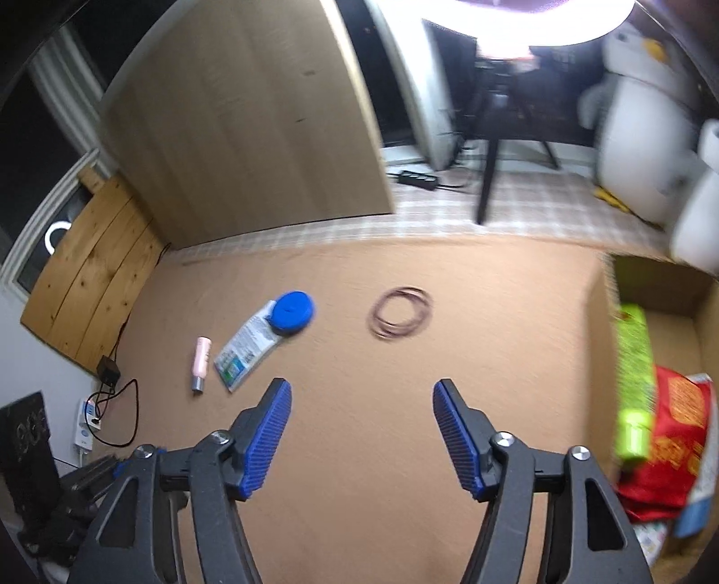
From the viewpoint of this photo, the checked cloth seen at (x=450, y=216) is 31 centimetres away.
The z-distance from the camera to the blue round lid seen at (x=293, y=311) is 29 centimetres.
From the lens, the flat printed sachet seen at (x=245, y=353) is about 29 centimetres away.
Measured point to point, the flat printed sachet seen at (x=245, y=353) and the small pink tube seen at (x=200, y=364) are 7 centimetres apart.
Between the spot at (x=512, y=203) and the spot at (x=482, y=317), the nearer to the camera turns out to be the spot at (x=482, y=317).
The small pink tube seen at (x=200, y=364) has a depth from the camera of 30 centimetres.
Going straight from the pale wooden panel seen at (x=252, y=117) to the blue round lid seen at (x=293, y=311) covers 27 centimetres.
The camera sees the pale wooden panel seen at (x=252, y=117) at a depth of 28 centimetres.
